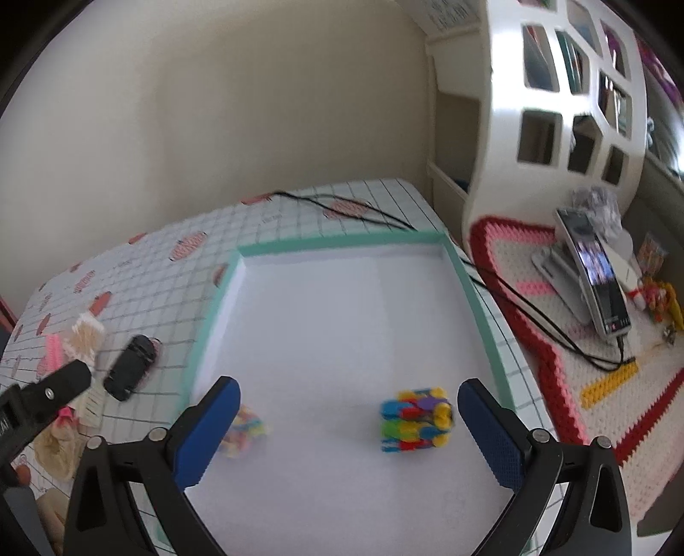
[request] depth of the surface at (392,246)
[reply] 27 cm.
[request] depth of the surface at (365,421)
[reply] 17 cm.
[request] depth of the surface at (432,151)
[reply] 45 cm.
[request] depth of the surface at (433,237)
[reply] 26 cm.
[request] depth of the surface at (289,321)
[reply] 23 cm.
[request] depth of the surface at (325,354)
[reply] 21 cm.
